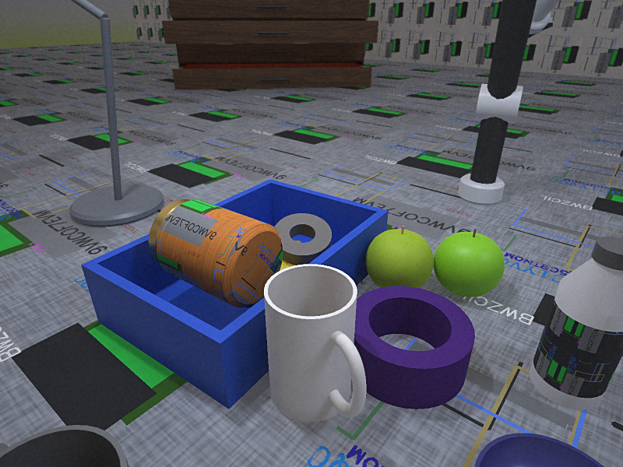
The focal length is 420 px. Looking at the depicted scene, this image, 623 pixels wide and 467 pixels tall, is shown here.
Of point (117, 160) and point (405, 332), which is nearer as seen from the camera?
point (405, 332)

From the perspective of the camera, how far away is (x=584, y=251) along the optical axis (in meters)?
0.60

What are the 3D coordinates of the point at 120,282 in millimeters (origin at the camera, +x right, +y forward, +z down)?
(-182, 398, 47)

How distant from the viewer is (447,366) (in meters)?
0.34

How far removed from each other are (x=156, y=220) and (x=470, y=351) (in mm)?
331

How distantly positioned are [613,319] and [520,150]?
82.0 centimetres

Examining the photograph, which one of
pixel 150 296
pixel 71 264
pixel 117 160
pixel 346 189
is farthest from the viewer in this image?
pixel 346 189

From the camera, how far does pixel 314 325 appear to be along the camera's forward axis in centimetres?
30.1

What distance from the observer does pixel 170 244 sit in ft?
1.37

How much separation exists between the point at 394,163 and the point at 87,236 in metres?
0.63

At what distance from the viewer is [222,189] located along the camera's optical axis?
0.81 metres

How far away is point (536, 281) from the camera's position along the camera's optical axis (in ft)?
1.75

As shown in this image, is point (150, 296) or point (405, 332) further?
point (405, 332)

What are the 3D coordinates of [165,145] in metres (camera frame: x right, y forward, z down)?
(-0.372, 1.063, -0.223)

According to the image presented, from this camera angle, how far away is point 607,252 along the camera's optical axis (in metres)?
0.31

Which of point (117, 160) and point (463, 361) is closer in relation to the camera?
point (463, 361)

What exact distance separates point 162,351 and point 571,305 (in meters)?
0.36

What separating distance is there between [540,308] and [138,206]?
1.982 ft

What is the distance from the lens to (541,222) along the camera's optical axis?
68.3cm

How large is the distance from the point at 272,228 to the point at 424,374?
19.6 centimetres

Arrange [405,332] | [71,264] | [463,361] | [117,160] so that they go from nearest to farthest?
1. [463,361]
2. [405,332]
3. [71,264]
4. [117,160]

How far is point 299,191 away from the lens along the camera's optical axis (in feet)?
1.98

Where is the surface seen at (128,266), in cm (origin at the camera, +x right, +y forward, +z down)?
(-20.2, 46.2, 3.7)
